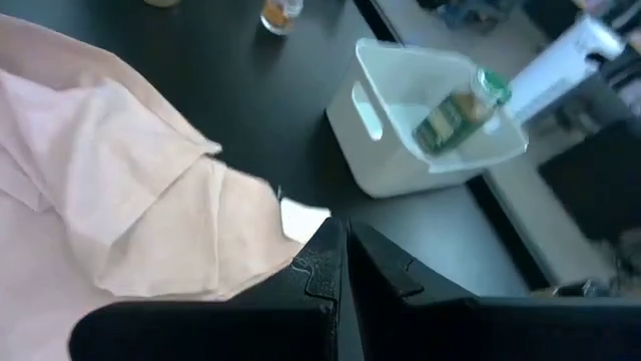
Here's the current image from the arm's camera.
What is the distance between the camera and the cloth, in centimeters?
20.6 centimetres
For the green-lidded jar, is its width over 9.7 centimetres? (yes/no)
No
Order the bin and the white tag by distance to the camera: which is closest?
The white tag
